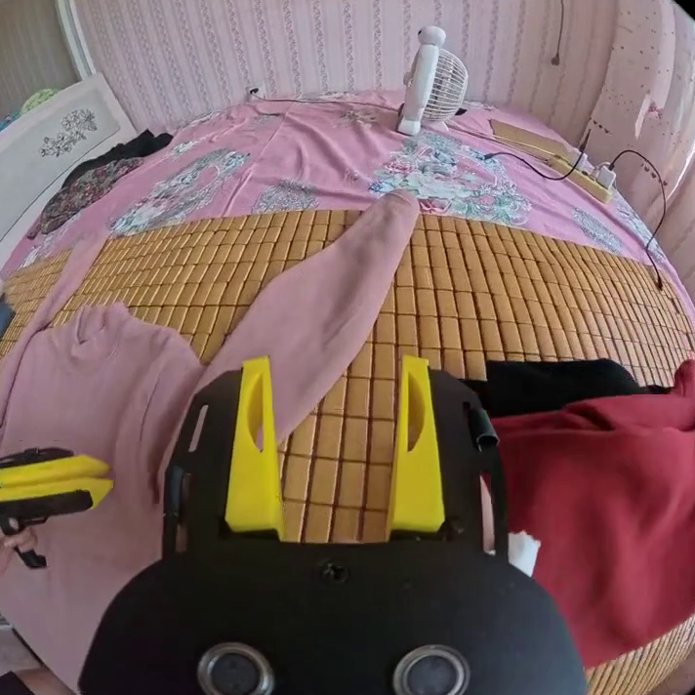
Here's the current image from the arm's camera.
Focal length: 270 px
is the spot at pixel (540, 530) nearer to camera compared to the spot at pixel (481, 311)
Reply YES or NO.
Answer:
YES
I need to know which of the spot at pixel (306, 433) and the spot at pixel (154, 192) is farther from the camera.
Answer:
the spot at pixel (154, 192)
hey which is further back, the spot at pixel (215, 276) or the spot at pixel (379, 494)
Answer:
the spot at pixel (215, 276)
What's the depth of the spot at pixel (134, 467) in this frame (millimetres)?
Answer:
about 188 mm
